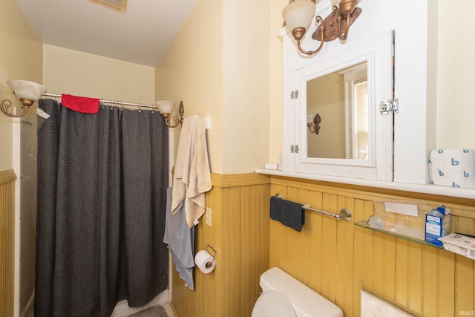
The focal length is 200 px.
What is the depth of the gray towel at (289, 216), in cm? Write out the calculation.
Endpoints: (269, 208), (304, 219)
Actual span ≈ 21.6 cm
Apparent span = √((304 - 269)² + (219 - 208)²) = 37 px
Distance from the camera = focal length × actual span / apparent span = 200 × 21.6 / 37 = 116.8 cm
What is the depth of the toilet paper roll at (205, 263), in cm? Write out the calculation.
Endpoints: (196, 253), (213, 270)
Actual span ≈ 15.0 cm
Apparent span = √((213 - 196)² + (270 - 253)²) = 24 px
Distance from the camera = focal length × actual span / apparent span = 200 × 15.0 / 24 = 125.0 cm
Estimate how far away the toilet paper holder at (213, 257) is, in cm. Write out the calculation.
Endpoints: (208, 244), (207, 268)
Actual span ≈ 15.3 cm
Apparent span = √((208 - 207)² + (268 - 244)²) = 24 px
Distance from the camera = focal length × actual span / apparent span = 200 × 15.3 / 24 = 127.5 cm
